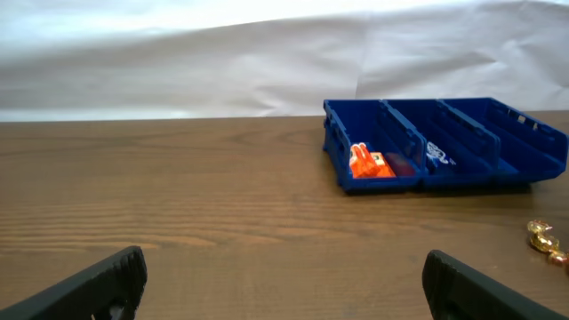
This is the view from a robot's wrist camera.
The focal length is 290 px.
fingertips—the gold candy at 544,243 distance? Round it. 36 cm.
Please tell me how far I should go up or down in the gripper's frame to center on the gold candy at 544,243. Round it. 14 cm down.
